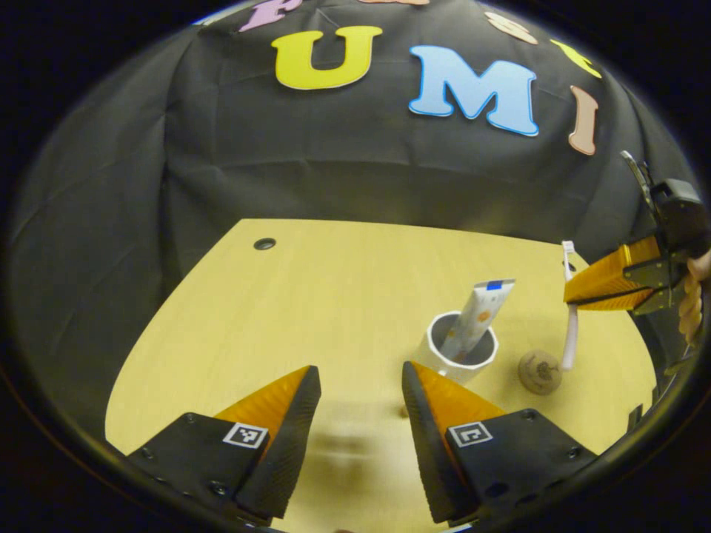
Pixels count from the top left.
### What is the Euclidean distance between the toothpaste at (x=478, y=320) and the surface at (x=181, y=155) (cm)? Round it.
roughly 110 cm

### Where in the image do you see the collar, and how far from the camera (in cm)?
I can't see the collar here.

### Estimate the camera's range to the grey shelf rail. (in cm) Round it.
I can't answer that: there isn't a grey shelf rail in the photo.

### Estimate depth: the surface at (x=386, y=389). (in cm) Round it.
roughly 28 cm

### How far is the surface at (x=306, y=112) from the surface at (x=413, y=126) (cm)? Round it.
roughly 34 cm

